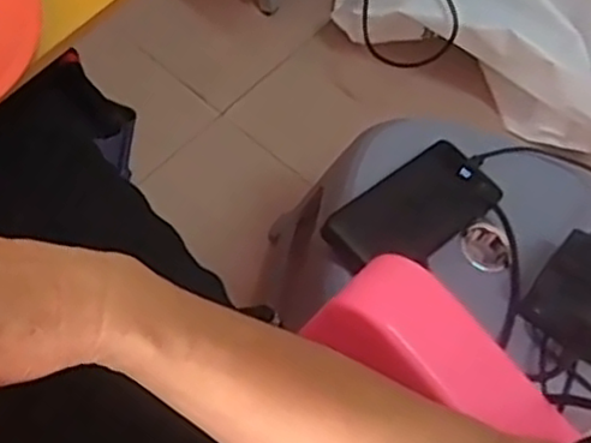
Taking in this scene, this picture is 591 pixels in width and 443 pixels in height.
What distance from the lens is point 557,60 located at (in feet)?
3.389

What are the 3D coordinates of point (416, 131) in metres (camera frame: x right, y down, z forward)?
(0.106, -0.084, 0.751)

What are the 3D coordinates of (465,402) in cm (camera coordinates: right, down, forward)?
(8.3, 9.2, 43.7)

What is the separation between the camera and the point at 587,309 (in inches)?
25.86

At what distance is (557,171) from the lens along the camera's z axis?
0.748 m

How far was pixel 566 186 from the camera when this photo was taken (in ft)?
2.443

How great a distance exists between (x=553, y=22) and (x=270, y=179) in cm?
40.9

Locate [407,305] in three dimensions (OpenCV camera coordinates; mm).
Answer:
(57, 45, 451)

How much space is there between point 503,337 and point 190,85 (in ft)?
1.910

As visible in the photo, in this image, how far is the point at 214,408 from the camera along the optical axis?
347 mm

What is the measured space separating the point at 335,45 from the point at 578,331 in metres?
0.622

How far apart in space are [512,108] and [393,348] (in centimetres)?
78.0

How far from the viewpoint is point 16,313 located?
28.8cm

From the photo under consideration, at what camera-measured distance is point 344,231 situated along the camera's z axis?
678 millimetres

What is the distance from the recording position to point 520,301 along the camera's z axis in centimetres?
70.7

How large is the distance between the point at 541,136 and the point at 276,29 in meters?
0.386

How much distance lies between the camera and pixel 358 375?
382mm
